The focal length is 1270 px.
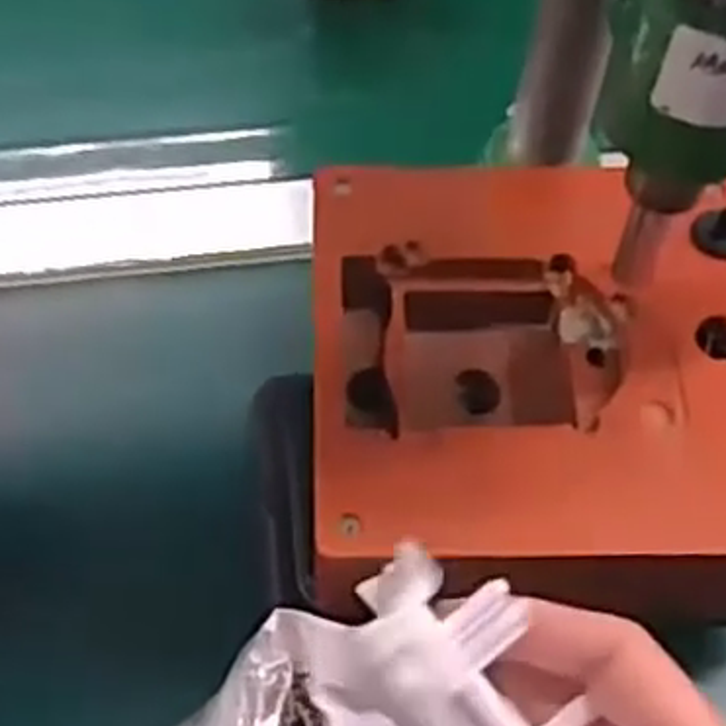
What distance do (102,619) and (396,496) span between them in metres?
0.12

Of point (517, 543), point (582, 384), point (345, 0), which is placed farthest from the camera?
point (345, 0)

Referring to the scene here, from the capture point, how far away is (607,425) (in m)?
0.40

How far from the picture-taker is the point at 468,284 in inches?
17.03

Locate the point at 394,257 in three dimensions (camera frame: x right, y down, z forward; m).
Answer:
(0.011, -0.036, 0.428)

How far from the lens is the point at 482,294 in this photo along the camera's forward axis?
43.4 cm

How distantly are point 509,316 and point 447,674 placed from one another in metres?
0.21

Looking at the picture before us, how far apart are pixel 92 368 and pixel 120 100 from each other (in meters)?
1.40

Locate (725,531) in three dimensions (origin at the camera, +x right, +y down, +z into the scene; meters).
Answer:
(0.107, 0.050, 0.377)

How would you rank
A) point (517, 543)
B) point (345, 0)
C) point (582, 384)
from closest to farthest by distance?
1. point (517, 543)
2. point (582, 384)
3. point (345, 0)

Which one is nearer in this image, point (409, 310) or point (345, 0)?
point (409, 310)

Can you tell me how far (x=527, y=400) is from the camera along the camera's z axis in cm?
43.3

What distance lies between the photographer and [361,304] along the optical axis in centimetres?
42.6

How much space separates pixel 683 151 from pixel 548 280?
118 millimetres

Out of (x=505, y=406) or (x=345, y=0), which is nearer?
(x=505, y=406)

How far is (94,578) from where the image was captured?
1.402ft

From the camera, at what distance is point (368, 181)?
17.52 inches

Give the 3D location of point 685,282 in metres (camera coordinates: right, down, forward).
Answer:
(0.107, -0.027, 0.423)

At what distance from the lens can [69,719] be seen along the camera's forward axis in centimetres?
40.4

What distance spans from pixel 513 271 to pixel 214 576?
145 mm

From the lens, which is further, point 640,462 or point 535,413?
point 535,413

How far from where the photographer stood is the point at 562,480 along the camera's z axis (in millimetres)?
387

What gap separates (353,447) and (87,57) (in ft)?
4.99
